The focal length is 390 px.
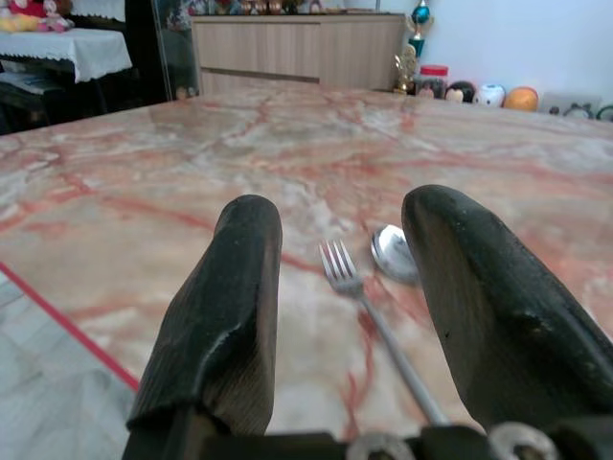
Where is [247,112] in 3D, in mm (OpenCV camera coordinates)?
(-124, -226, 785)

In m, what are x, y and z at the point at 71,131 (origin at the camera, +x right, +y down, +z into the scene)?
(-0.415, -0.160, 0.669)

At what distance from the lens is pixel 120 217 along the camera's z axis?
393mm

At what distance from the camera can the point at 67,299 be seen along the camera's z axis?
28.3cm

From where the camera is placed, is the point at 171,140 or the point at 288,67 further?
the point at 288,67

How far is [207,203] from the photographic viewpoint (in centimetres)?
42.0

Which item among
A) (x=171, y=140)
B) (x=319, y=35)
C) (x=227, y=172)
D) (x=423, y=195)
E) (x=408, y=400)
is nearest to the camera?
(x=423, y=195)

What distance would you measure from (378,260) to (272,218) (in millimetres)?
230

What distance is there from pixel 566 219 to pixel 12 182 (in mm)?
639

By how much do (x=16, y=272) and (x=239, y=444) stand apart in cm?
33.8

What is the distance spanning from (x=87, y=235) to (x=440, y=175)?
407 mm

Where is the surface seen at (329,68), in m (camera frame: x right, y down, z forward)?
(0.069, -0.491, 1.217)

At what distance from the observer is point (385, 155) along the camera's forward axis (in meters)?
0.56

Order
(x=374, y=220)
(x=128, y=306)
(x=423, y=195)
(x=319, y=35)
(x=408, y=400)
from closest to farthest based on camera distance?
(x=423, y=195)
(x=408, y=400)
(x=128, y=306)
(x=374, y=220)
(x=319, y=35)

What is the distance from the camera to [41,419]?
973 millimetres

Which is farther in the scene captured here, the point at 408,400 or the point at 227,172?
the point at 227,172

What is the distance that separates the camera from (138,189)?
17.84 inches

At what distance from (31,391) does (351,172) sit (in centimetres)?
111.2

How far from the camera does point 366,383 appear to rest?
0.22 meters

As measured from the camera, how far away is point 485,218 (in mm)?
75

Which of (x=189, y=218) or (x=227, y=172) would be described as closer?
(x=189, y=218)

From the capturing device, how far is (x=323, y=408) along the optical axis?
0.21 m
